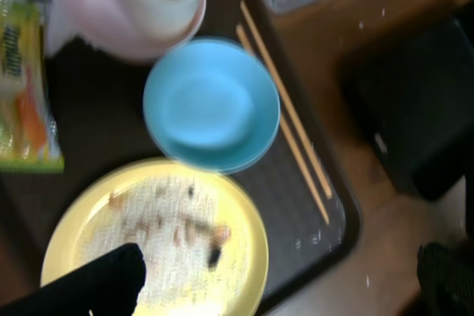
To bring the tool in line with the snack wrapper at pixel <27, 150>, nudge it left.
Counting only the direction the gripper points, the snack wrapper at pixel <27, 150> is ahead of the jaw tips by 13.7 cm.
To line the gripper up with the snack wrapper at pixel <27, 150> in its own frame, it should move 20.3 cm left and 2.3 cm down.
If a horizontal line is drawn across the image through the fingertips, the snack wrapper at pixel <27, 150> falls above it.
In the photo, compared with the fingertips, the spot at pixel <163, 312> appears lower.
